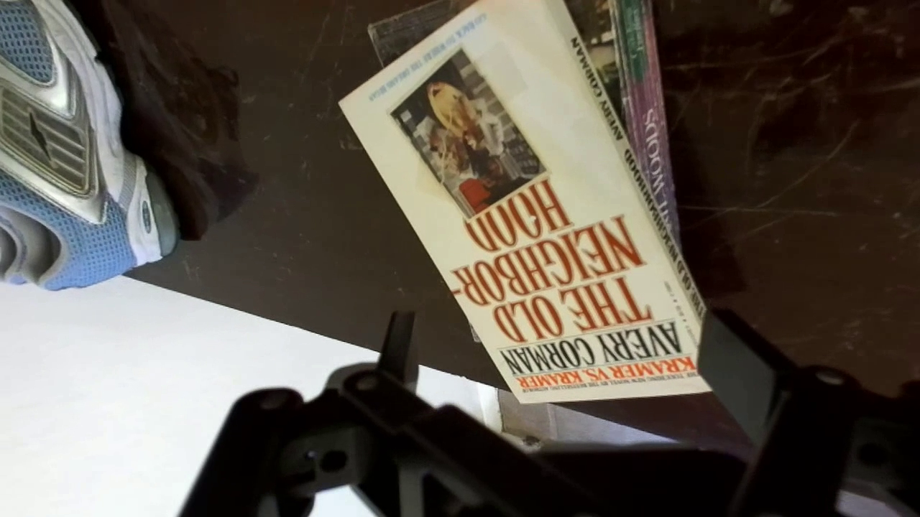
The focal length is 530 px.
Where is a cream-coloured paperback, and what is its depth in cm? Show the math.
Position in the image: (531, 236)
Edges: (439, 27), (615, 399)
Apparent span = sqrt((615 - 439)**2 + (399 - 27)**2) = 412 px
True span ~ 17.4 cm
Distance from the camera = focal length * true span / apparent span = 530 * 17.4 / 412 = 22.4 cm
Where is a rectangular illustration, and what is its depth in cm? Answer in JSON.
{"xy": [471, 137], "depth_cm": 21.1}
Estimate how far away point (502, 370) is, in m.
0.269
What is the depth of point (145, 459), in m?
0.691
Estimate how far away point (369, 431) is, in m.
0.105
